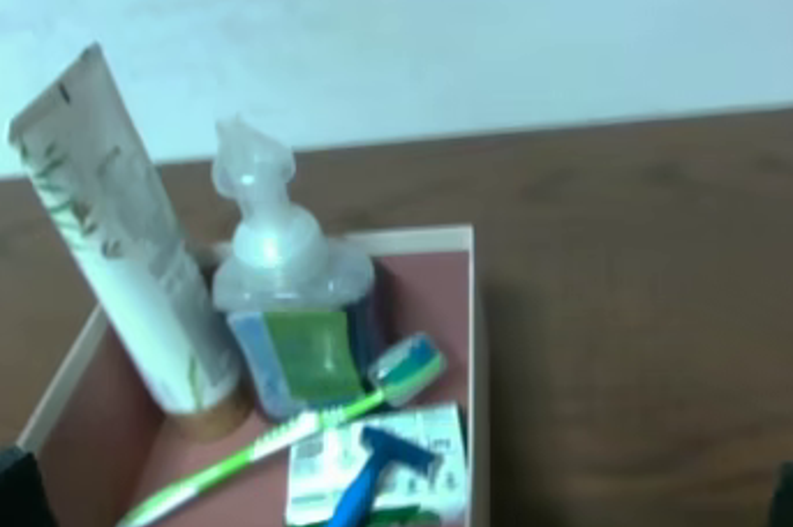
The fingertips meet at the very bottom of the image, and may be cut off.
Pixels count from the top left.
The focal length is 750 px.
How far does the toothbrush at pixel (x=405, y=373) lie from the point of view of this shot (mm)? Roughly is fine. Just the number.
363
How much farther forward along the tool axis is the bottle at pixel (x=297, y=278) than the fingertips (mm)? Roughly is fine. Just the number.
226
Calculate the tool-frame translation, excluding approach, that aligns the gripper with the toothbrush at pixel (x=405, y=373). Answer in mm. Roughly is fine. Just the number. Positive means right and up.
(3, -136)
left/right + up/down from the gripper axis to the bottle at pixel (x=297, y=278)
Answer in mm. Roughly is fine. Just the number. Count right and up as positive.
(-45, -82)
